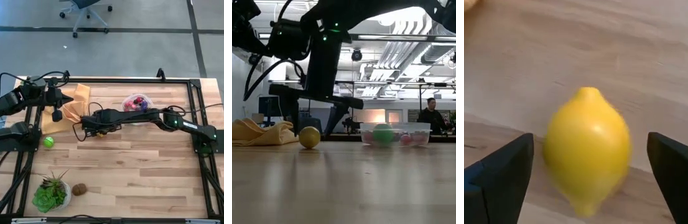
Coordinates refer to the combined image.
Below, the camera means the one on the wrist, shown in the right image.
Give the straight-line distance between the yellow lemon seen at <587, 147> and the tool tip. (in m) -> 0.010 m
